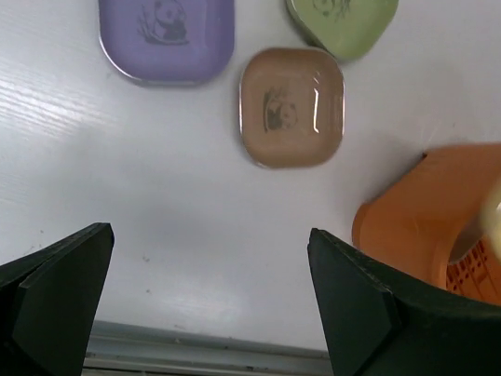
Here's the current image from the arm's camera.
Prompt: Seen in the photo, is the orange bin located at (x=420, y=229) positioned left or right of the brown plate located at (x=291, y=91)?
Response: right

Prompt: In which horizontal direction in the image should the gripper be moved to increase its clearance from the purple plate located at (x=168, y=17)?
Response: right

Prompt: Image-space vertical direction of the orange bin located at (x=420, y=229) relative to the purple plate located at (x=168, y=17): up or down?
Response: down

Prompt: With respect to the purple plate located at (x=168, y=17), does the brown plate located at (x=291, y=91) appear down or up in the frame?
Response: down

